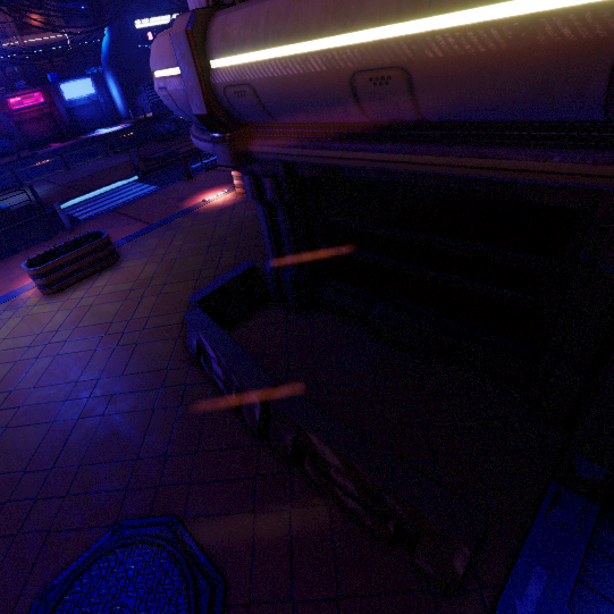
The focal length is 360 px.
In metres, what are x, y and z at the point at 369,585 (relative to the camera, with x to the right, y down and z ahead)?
(0.60, 2.74, 3.54)

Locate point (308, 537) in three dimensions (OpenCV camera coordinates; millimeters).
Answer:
(2, 2543, 3938)

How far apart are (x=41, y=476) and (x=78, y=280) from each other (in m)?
6.22

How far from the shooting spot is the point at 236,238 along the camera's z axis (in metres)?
10.4

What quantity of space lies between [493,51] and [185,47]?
349cm

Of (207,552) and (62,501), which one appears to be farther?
(62,501)

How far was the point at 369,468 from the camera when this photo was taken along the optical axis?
3.58 meters

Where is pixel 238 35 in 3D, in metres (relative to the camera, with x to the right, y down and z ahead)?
(-0.75, -2.92, 3.96)

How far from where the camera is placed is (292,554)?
3820mm

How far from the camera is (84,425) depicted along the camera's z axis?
561 centimetres

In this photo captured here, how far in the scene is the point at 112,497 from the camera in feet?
15.0

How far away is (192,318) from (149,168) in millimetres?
16717

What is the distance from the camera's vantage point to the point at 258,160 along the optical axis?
5433 mm

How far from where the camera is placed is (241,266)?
23.8 feet

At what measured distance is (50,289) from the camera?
9.21m

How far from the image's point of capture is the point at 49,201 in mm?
17248

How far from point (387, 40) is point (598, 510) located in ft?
14.8

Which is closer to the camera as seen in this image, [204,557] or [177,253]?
[204,557]

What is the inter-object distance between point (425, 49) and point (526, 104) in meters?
0.84

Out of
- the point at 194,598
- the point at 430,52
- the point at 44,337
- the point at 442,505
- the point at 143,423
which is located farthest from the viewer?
the point at 44,337

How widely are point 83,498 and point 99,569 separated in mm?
1106

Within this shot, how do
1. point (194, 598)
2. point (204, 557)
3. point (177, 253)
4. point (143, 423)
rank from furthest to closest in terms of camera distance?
point (177, 253), point (143, 423), point (204, 557), point (194, 598)

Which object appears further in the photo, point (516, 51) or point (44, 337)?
point (44, 337)
